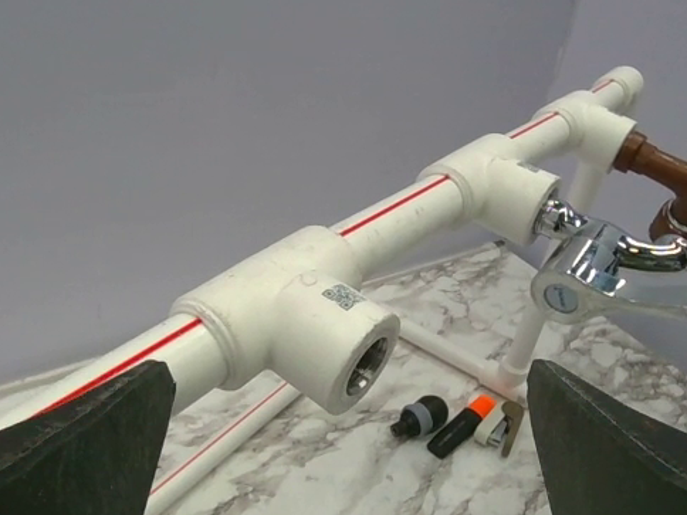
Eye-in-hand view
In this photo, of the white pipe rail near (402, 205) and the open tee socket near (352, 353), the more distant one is the white pipe rail.
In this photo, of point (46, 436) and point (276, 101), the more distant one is point (276, 101).
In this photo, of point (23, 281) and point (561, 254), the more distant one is point (23, 281).
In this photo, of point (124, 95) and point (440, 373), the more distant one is point (440, 373).
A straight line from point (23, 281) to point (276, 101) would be 314 mm long.
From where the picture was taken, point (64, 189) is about 596 mm away.
